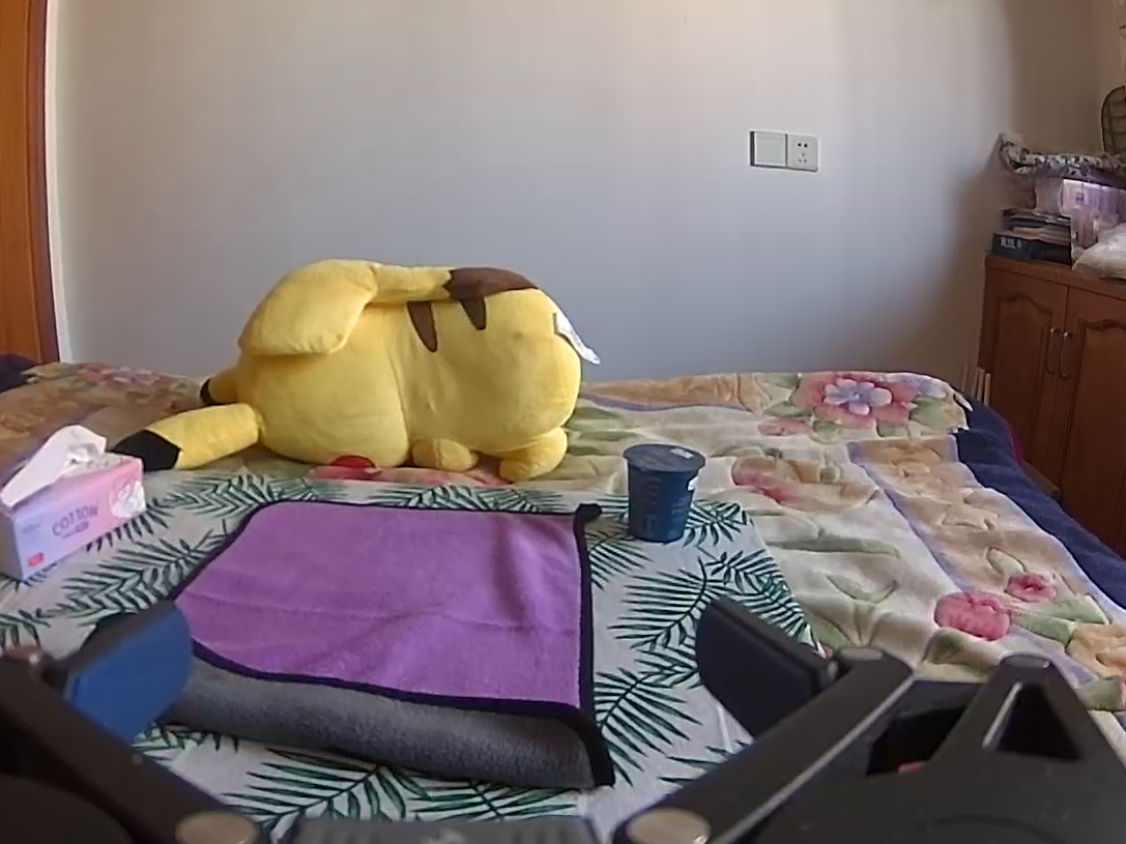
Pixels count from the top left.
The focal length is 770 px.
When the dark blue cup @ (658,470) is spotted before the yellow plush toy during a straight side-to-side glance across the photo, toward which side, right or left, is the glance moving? left
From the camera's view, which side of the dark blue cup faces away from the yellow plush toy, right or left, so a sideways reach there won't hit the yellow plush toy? right
